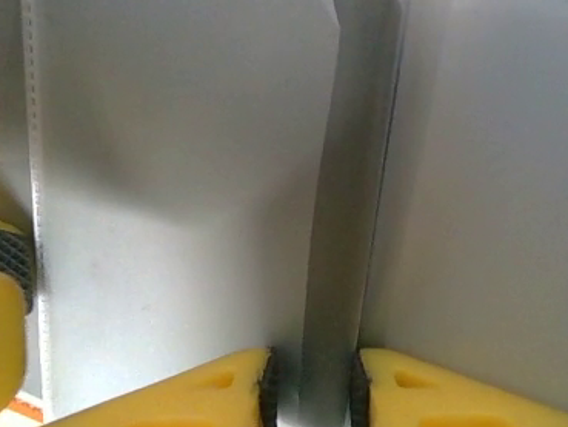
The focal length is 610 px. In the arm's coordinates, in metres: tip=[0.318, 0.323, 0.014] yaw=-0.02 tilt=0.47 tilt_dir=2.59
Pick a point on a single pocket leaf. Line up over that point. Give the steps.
Single pocket leaf: at (330, 282)
Where the gripper would land: (319, 375)
Offset right in the image ≈ 0.002 m
Offset up in the image ≈ 0.015 m
Image right, in the arm's axes = (cos(yaw), sin(yaw)) = (cos(-0.02), sin(-0.02)) = (1.000, -0.020)
Image up, in the arm's axes = (-sin(yaw), cos(yaw)) = (0.020, 1.000)
Move = offset right × image right + offset up × image up = 0.002 × (1.000, -0.020) + 0.015 × (0.020, 1.000) = (0.002, 0.015) m
New position = tip + move = (0.318, 0.323) + (0.002, 0.015) = (0.320, 0.338) m
Length of the move = √(0.002² + 0.015²) = 0.015 m
Lined up to begin with (within 0.02 m)? 0.015 < 0.02, so yes
